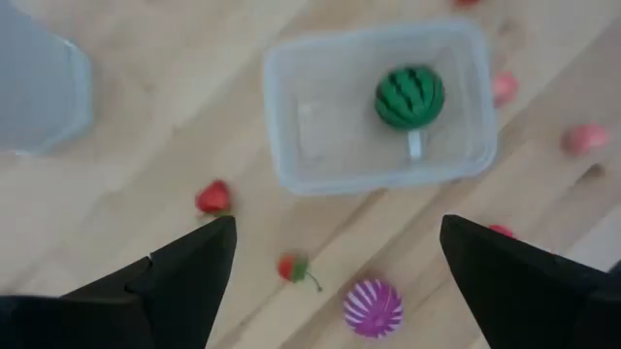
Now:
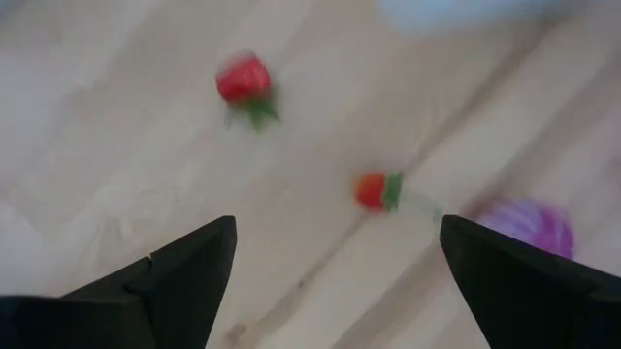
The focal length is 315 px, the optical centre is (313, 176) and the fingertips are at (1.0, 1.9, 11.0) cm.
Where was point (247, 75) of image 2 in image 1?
[215, 199]
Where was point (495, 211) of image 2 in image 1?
[355, 287]
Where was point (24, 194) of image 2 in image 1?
[66, 253]
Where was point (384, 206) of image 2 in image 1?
[294, 278]
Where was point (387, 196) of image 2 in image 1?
[296, 273]
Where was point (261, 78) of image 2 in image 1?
[223, 201]
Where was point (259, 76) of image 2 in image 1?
[221, 200]
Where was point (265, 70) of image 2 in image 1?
[226, 196]
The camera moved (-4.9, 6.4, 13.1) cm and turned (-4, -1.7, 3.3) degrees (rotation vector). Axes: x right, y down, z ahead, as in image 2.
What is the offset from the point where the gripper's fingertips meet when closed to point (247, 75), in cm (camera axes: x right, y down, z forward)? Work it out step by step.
Match in image 1: (215, 199)
Lens distortion: small
Without the rotation = (215, 199) rotated by (4, 1.7, -3.3) degrees = (226, 182)
Shift in y = 182 - 75 = 107 px
Pixels from centre = 182 - 176 = 6 px
Depth = (focal length * move down - pixels from centre * move ahead) / shift = (315 * 6.4 - 6 * 13.1) / 107 = (2016 - 78.6) / 107 = 1937.4 / 107 = 18.1 cm
Right of the camera = (x - centre x) * depth / focal length = (247 - 313) * 18.1 / 315 = -3.8 cm
Down from the camera = (y - centre y) * depth / focal length = (75 - 176) * 18.1 / 315 = -5.8 cm
Offset = (right, down, depth) - fingertips = (-3.8, -5.8, 18.1) - (1.0, 1.9, 11.0) = (-4.8, -7.7, 7.1) cm
If I closed now, would that point be between the fingertips? no
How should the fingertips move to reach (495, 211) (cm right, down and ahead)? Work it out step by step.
Match in image 1: (355, 287)
Lens distortion: small
Without the rotation = (355, 287) rotated by (4, 1.7, -3.3) degrees = (369, 260)
Shift in x = 369 - 495 = -126 px
Pixels from centre = 369 - 313 = 56 px
Depth = (focal length * move right - pixels from centre * move ahead) / shift = (315 * (-4.9) - 56 * 13.1) / (-126) = (-1543.5 - 733.6) / (-126) = -2277.1 / (-126) = 18.1 cm
Right of the camera = (x - centre x) * depth / focal length = (495 - 313) * 18.1 / 315 = 10.5 cm
Down from the camera = (y - centre y) * depth / focal length = (211 - 176) * 18.1 / 315 = 2.0 cm
Offset = (right, down, depth) - fingertips = (10.5, 2.0, 18.1) - (1.0, 1.9, 11.0) = (9.5, 0.1, 7.1) cm
If I closed now, would that point be between the fingertips? no
